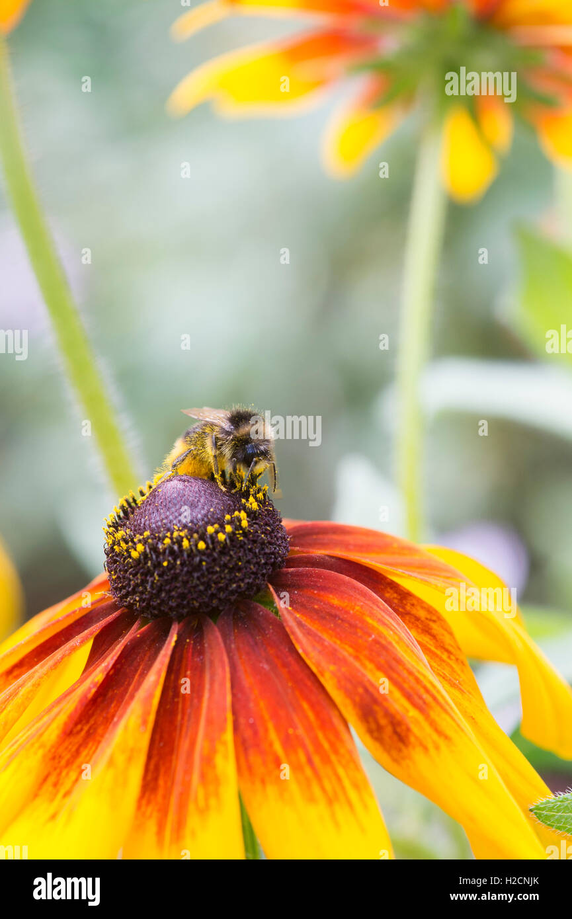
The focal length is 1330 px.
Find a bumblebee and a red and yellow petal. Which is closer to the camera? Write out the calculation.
Bumblebee: at (223, 449), depth ≈ 16.0 cm
Red and yellow petal: at (398, 704), depth ≈ 12.8 cm
Compare the depths: 12.8 < 16.0
Closer: red and yellow petal
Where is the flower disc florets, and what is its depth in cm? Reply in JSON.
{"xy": [191, 547], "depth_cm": 14.3}
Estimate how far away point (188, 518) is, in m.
0.144
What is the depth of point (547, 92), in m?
0.204
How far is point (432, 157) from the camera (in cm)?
19.5
